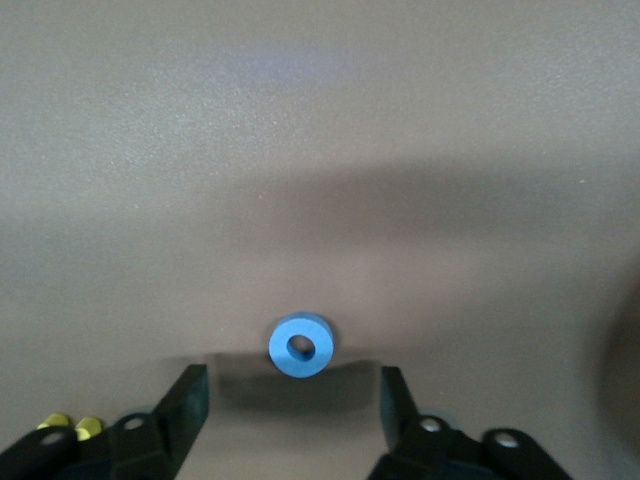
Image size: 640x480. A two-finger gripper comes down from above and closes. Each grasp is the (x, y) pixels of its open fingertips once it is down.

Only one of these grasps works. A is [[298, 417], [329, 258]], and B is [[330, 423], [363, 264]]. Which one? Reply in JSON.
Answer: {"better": "A", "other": "slips"}

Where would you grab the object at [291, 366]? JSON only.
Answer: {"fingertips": [[244, 328], [359, 351]]}

